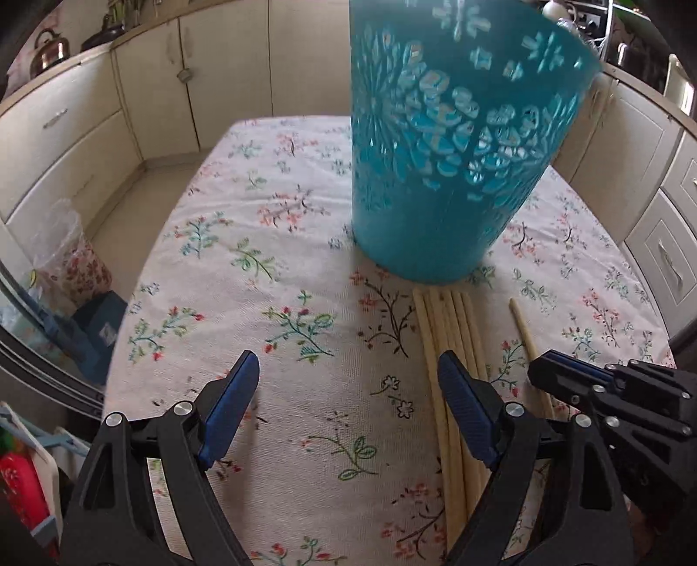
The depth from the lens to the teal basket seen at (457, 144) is 3.4 inches.
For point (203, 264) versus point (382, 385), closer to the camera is point (382, 385).
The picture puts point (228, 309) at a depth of 5.6 inches.
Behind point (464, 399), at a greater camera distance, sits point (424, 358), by 2.0 inches.
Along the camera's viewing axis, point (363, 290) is 6.2 inches out.
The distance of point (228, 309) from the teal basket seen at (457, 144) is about 5.5 inches.
